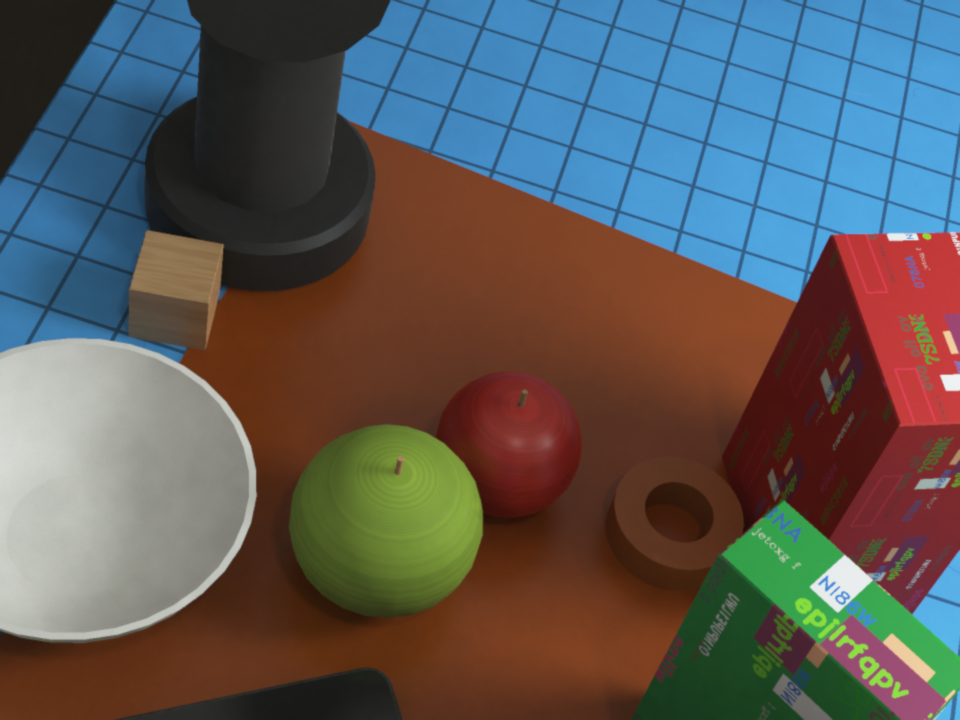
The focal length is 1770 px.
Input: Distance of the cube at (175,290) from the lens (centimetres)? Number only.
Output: 80.7
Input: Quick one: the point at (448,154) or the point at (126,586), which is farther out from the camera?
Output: point at (448,154)
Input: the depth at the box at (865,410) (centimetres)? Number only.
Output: 69.1
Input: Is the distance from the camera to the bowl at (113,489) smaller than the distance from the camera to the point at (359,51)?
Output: yes
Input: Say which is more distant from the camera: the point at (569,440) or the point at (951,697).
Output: point at (569,440)
